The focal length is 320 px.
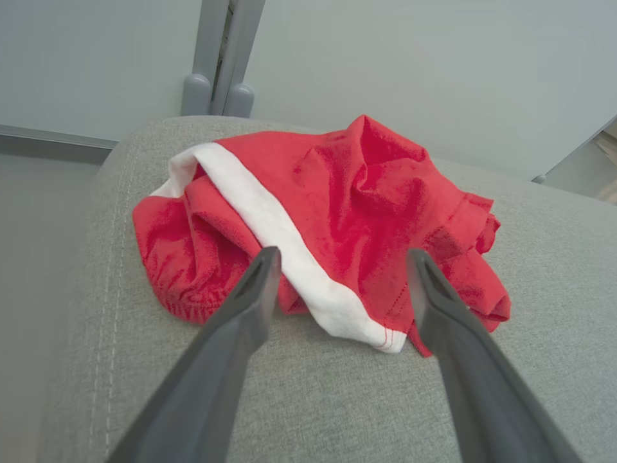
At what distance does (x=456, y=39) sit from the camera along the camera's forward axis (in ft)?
1.734

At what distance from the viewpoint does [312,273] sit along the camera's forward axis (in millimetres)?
153

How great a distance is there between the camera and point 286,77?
1.751 ft

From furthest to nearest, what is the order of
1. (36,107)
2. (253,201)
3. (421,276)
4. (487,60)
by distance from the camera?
(487,60)
(36,107)
(253,201)
(421,276)

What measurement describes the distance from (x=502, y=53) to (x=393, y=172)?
1.872 ft

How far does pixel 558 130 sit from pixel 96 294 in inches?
40.25

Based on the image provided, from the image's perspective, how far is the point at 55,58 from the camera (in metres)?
0.440

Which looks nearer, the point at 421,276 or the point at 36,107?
the point at 421,276

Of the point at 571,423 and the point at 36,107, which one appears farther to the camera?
the point at 36,107

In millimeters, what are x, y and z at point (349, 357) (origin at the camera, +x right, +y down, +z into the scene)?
(23, 70, 173)

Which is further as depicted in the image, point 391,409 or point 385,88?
point 385,88

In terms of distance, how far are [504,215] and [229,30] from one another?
0.453 meters

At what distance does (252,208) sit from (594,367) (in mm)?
305

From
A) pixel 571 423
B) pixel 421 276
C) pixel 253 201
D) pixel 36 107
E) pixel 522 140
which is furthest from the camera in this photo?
pixel 522 140

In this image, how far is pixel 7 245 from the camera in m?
0.463

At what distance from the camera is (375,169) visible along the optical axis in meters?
0.204

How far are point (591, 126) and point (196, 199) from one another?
1.072m

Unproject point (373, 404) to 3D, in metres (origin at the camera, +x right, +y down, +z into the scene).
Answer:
(0.034, 0.090, 0.162)

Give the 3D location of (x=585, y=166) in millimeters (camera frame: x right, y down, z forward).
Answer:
(2536, -592, 2658)

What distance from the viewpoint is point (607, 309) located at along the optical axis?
11.92 inches

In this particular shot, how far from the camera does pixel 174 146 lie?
0.250 m

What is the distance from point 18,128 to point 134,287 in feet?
1.716

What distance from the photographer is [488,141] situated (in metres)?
0.758
